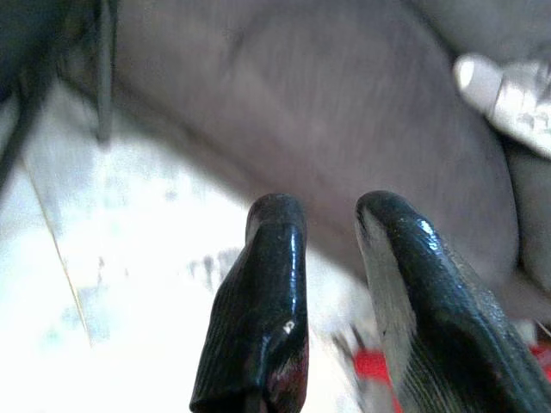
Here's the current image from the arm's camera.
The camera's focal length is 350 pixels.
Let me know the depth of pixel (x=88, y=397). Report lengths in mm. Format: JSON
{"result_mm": 611}
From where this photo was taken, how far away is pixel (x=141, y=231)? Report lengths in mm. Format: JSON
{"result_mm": 753}
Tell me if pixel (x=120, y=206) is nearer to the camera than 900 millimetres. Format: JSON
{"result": true}
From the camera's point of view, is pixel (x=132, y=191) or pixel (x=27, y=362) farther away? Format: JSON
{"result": "pixel (x=132, y=191)"}
